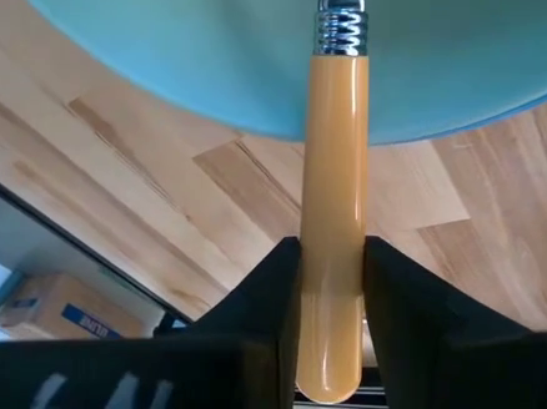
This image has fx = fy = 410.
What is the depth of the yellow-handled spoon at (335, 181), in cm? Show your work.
Actual span ≈ 1.5 cm
Edge pixels: (303, 180), (365, 182)
Span in pixels = √((365 - 303)² + (182 - 180)²) = 62 px
Depth = focal length × actual span / span in pixels = 410 × 1.5 / 62 = 9.9 cm
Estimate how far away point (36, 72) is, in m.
0.218
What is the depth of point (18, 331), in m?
1.996
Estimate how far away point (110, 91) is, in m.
0.216
